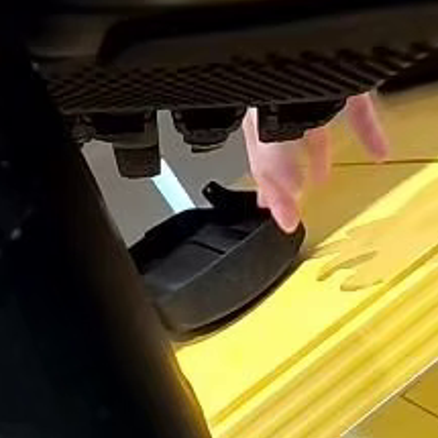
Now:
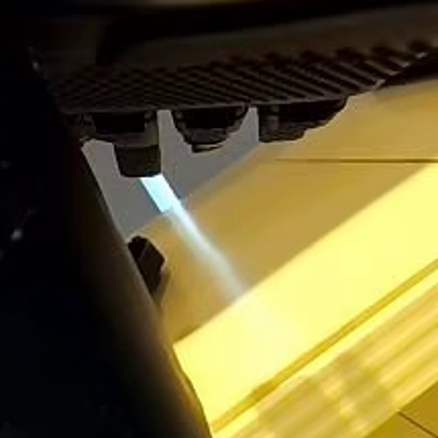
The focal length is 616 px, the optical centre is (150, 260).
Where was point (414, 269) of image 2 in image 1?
[416, 256]
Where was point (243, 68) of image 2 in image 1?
on the gripper
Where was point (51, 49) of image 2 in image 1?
on the gripper
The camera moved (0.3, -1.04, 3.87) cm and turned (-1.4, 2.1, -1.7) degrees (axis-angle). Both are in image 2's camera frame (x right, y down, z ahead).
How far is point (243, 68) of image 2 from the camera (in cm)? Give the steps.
In image 1: it moves with the camera, so can't triangulate
Estimated depth ≈ 6.7 cm
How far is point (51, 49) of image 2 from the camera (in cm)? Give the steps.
In image 1: it moves with the camera, so can't triangulate
Estimated depth ≈ 6.2 cm
